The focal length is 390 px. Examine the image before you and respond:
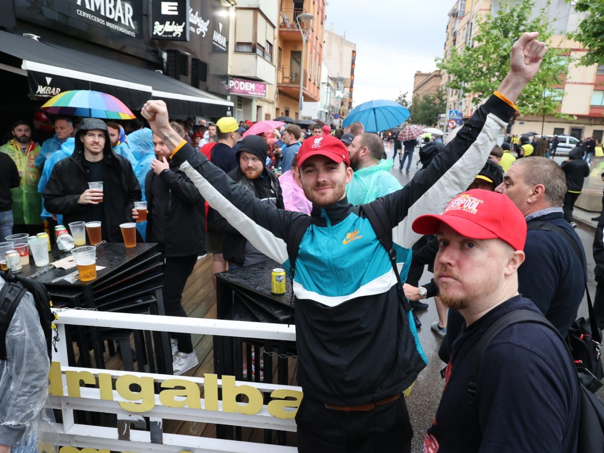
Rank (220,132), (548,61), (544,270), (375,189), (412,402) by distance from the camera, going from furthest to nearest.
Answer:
(548,61)
(220,132)
(375,189)
(412,402)
(544,270)

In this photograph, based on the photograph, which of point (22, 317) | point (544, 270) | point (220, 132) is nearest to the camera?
point (22, 317)

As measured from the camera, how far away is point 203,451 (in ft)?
7.93

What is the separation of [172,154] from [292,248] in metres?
0.80

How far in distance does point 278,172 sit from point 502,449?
829cm

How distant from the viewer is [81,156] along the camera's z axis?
374 cm

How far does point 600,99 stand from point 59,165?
56.3 m

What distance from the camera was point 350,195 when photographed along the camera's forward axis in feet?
14.0

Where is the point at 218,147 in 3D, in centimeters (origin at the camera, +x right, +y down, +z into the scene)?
(-127, -121, 596)

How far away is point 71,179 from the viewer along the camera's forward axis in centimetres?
364

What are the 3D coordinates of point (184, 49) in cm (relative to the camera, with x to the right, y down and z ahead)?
(-405, -608, 1343)

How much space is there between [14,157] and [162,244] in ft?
10.7

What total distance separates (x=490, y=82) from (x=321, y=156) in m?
23.4

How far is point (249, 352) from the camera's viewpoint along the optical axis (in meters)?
2.69

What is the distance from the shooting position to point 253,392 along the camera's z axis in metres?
2.29

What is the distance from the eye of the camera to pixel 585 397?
1147 mm

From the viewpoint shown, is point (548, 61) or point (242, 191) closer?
point (242, 191)

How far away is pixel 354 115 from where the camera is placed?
784 cm

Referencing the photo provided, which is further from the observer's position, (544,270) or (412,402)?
(412,402)

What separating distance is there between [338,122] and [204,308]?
45.4m

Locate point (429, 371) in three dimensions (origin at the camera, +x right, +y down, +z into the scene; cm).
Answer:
(128, 146, 393)

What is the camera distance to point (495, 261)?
131cm
